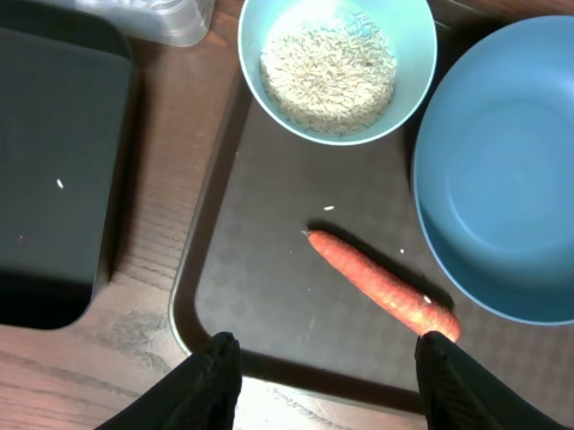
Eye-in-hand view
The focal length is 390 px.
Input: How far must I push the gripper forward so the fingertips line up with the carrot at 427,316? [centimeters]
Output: 14.0
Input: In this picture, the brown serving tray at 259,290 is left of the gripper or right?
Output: left
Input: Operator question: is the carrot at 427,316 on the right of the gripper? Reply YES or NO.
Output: YES
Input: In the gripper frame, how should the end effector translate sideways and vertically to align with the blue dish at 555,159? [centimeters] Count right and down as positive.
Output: (17.8, 2.1)
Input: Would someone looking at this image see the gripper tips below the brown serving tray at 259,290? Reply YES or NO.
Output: YES
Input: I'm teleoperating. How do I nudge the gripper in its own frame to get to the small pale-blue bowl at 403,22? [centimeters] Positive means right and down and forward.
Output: (5.0, -7.4, 21.0)
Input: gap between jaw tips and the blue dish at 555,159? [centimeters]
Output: 28.1
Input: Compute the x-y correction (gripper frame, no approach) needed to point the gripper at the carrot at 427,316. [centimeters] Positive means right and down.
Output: (7.1, 10.9)
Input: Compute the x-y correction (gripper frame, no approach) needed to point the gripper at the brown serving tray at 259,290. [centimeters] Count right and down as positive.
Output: (-4.7, 10.0)
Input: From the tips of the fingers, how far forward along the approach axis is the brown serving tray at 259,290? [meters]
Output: 0.157
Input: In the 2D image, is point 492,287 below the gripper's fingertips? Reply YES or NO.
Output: NO
